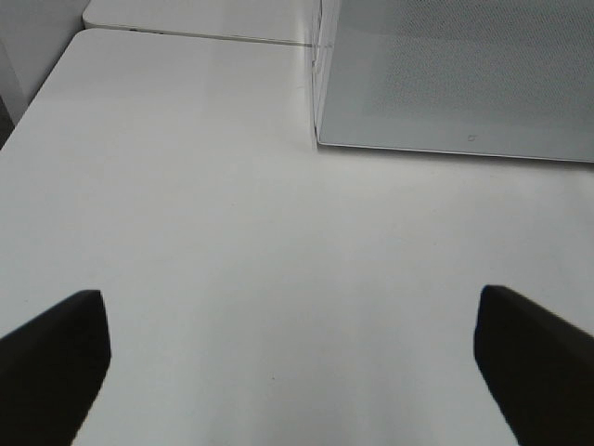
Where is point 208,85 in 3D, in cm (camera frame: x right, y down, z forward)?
(-11.1, -14.9, 58.8)

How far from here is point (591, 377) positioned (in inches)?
3.17

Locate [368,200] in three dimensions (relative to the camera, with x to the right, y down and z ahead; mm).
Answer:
(75, -3, 471)

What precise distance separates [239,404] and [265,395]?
20 mm

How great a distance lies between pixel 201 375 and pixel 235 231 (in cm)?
13.8

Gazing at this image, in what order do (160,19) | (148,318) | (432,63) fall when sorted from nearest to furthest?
(148,318), (432,63), (160,19)

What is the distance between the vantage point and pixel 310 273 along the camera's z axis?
1.347 feet

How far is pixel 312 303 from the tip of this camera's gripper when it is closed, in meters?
0.276

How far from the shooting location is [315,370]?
353 millimetres

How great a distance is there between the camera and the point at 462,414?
338 mm

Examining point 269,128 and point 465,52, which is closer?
point 465,52

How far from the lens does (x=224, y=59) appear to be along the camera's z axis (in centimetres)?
63.0

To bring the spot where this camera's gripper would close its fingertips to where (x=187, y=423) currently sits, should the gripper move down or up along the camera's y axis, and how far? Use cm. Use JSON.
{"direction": "down", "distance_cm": 12.2}

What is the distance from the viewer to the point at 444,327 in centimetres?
38.1

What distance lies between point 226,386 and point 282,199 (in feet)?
0.631

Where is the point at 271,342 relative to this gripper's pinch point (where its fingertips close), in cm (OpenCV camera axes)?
(-1.9, 8.0, 24.5)

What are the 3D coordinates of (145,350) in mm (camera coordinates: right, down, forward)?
(-115, 114, 355)

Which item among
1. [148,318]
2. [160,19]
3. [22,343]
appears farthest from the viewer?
[160,19]

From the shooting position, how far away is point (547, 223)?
46.3 cm

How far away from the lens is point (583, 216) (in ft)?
1.547

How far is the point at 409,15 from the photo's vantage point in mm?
392

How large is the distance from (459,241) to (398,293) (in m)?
0.090

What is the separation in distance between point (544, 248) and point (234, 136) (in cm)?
34.2

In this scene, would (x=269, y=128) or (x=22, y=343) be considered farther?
(x=269, y=128)

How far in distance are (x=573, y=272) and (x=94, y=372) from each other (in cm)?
43.7

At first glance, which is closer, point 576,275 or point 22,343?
point 22,343

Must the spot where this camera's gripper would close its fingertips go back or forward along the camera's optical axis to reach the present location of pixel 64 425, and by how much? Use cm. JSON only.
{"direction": "back", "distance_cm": 2.1}
